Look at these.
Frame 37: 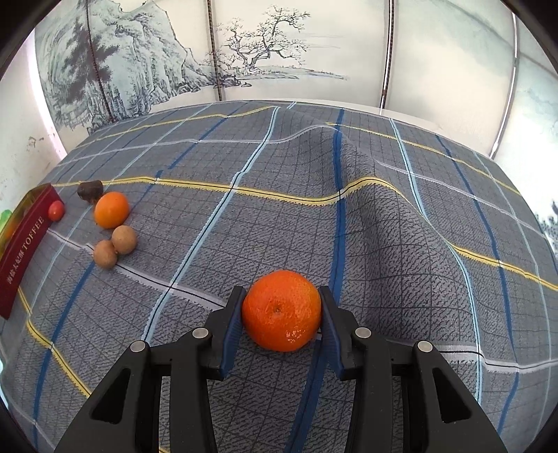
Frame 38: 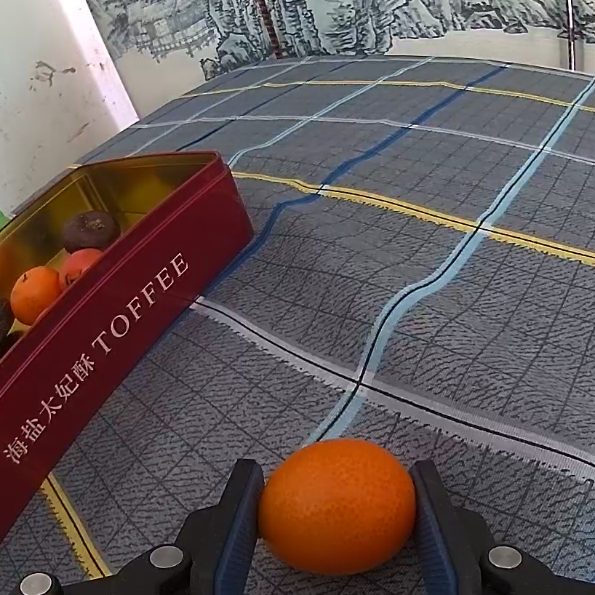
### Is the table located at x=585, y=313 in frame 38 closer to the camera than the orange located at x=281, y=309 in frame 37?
no

